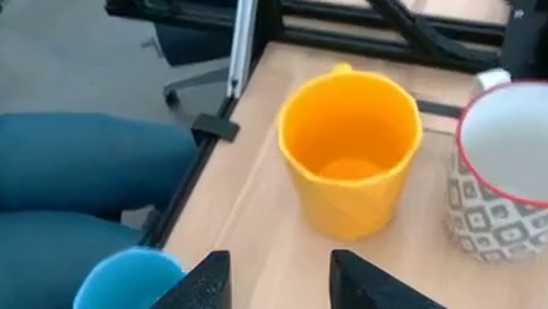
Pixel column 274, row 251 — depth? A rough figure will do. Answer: 37 cm, roughly.
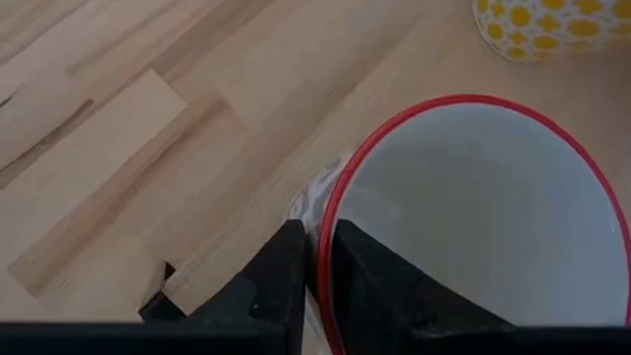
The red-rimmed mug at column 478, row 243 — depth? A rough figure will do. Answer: 15 cm, roughly.
